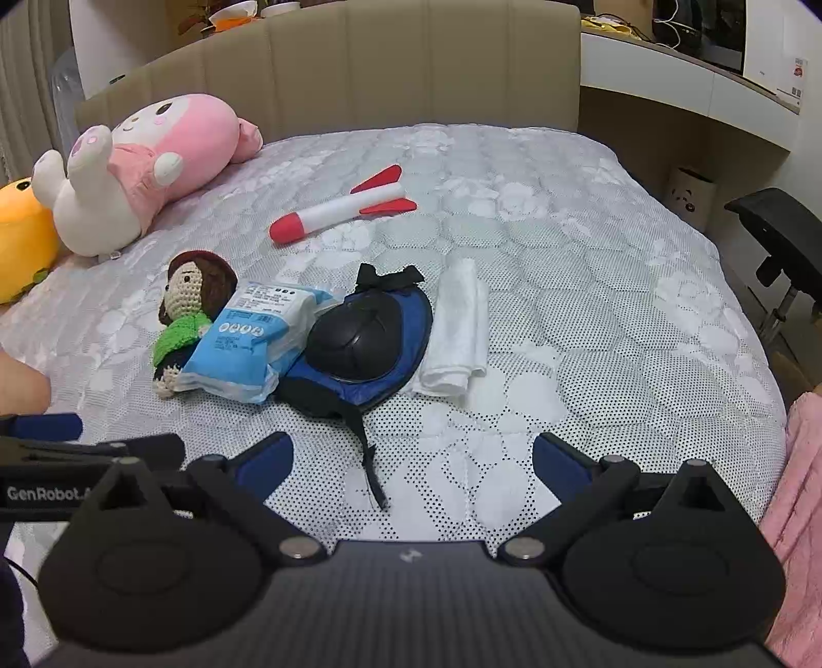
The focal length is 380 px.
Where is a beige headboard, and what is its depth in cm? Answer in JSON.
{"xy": [329, 72], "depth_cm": 69.2}
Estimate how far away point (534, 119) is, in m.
0.737
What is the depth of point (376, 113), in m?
0.757
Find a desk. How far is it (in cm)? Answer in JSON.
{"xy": [689, 82], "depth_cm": 65.4}
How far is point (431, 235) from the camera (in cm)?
39.8
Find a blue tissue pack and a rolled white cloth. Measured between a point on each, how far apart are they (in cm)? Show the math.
Blue tissue pack: at (252, 345), depth ≈ 24.2 cm
Rolled white cloth: at (458, 329), depth ≈ 25.8 cm
Gap in the image plane ≈ 13.8 cm
Depth gap = 25.8 − 24.2 = 1.6 cm
Distance = √(gap in the image plane² + depth gap²) = √(13.8² + 1.6²) = 13.9 cm
